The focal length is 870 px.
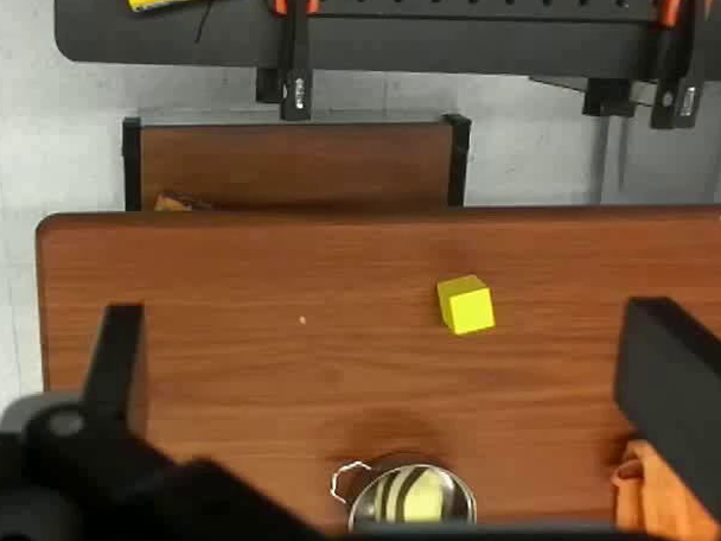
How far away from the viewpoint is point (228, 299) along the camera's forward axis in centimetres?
63.6

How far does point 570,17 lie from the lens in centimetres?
63.5

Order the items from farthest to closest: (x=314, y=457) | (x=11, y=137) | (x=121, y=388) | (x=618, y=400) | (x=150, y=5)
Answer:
1. (x=11, y=137)
2. (x=314, y=457)
3. (x=150, y=5)
4. (x=618, y=400)
5. (x=121, y=388)

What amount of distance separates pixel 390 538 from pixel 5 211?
137.1 cm

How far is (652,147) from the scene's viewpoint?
4.194 ft

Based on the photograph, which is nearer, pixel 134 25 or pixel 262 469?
pixel 134 25

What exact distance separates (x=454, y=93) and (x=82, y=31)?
931 millimetres

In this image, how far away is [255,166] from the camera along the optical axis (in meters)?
1.373

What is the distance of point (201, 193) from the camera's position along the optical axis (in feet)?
4.487

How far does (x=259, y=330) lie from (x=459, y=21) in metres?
0.266

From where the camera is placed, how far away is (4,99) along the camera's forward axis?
1.271m

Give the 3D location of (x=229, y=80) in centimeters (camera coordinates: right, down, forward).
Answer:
(-20.7, -30.0, 134.8)

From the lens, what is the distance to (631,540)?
10.2cm

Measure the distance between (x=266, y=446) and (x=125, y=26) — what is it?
33.6cm

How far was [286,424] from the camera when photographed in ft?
2.230

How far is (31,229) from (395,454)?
88.4 cm

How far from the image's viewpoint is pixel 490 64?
646mm

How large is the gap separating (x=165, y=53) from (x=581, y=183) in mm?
1055

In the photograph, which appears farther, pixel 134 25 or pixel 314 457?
pixel 314 457

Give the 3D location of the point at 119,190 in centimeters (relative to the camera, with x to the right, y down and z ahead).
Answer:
(-39.1, -13.0, 137.0)

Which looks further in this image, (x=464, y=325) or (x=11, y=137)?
(x=11, y=137)

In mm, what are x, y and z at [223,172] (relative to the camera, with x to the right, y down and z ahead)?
(-218, -156, 1365)

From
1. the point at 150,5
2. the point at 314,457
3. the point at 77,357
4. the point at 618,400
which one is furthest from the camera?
the point at 314,457
